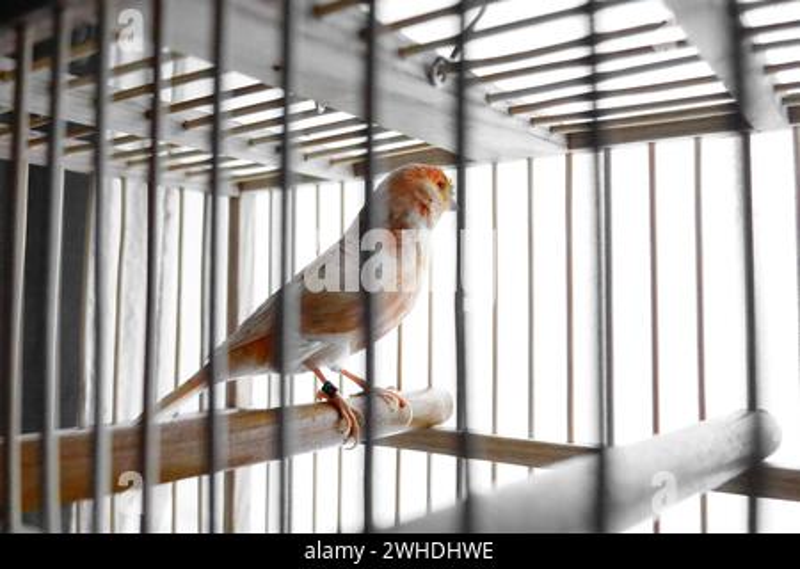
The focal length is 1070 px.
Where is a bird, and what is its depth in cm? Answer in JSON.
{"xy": [344, 296], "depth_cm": 33.5}
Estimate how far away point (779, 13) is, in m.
0.286
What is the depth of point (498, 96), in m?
0.335
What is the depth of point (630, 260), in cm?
40.9
